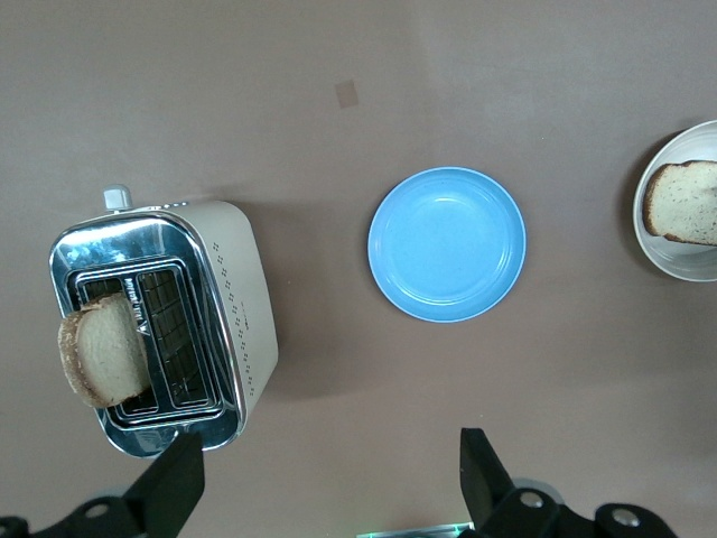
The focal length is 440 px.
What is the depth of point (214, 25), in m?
0.518
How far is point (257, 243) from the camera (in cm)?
57.5
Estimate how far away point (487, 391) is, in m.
0.616
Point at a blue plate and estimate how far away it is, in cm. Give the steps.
Pixel: (446, 235)
Opposite edges: (369, 244), (525, 244)
Span in pixels = 525 - 369 = 156 px
Real span ≈ 19.8 cm
Distance from the camera = focal length · real span / span in pixels = 440 · 19.8 / 156 = 55.8 cm
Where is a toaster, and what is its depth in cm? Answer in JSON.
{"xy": [183, 260], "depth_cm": 39.5}
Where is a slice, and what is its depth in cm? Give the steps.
Pixel: (103, 352)
Opposite edges: (86, 304), (118, 402)
Span in pixels = √((118 - 86)² + (402 - 304)²) = 103 px
Real span ≈ 9.6 cm
Distance from the camera = focal length · real span / span in pixels = 440 · 9.6 / 103 = 41.0 cm
